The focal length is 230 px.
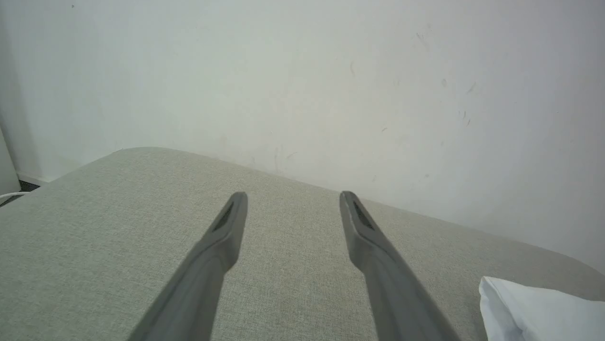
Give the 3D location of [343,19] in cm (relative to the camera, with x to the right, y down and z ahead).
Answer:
(8.0, -29.6, 44.8)

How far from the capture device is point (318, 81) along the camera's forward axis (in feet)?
1.68

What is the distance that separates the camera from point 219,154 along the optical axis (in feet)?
2.05

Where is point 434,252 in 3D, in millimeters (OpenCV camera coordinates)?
(189, 119, 336)

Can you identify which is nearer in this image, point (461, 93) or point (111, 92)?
point (461, 93)

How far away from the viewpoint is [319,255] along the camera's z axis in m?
0.28

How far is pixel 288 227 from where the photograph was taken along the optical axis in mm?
313

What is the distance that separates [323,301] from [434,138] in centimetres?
48.2

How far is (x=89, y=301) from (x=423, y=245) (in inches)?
15.26

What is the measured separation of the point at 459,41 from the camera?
0.45 meters

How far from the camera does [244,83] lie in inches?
20.84

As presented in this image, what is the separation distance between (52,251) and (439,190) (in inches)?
28.73

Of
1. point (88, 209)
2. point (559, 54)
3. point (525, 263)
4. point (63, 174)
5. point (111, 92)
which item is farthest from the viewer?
point (63, 174)

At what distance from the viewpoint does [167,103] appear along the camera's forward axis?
56.5 centimetres

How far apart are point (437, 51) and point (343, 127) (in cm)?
24.3

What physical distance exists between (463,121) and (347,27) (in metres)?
0.34

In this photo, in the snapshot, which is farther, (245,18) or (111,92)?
(111,92)

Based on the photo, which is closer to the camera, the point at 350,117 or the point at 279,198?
the point at 279,198

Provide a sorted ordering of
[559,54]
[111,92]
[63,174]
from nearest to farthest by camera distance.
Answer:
[559,54], [111,92], [63,174]

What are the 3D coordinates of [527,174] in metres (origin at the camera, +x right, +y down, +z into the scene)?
(0.575, 0.010, 0.576)

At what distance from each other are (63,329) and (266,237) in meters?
0.19

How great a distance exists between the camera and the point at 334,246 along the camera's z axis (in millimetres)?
301

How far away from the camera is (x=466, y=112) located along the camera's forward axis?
512 mm
